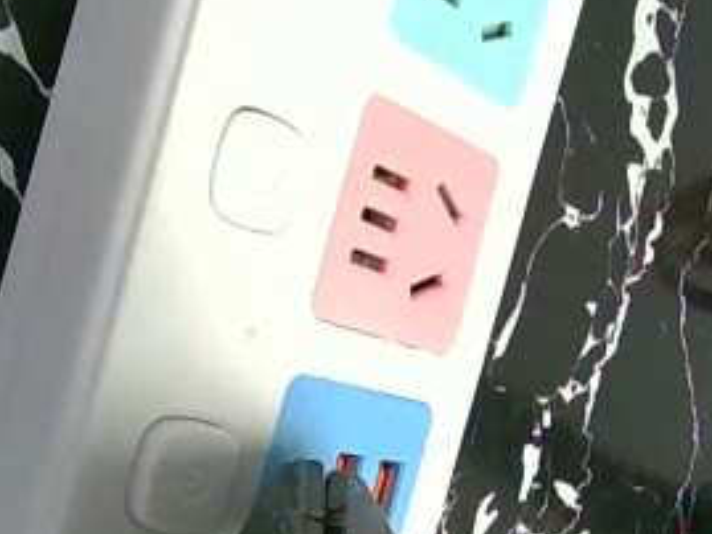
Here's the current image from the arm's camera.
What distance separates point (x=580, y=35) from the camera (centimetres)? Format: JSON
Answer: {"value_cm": 23.5}
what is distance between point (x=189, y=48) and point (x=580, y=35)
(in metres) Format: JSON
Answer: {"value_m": 0.130}
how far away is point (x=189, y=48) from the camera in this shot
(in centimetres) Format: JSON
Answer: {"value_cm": 12.8}
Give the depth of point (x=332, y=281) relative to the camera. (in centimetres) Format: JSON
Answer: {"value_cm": 15.0}
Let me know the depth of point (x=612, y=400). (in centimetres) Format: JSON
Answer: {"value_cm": 26.7}
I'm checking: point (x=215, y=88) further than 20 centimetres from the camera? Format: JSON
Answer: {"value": false}
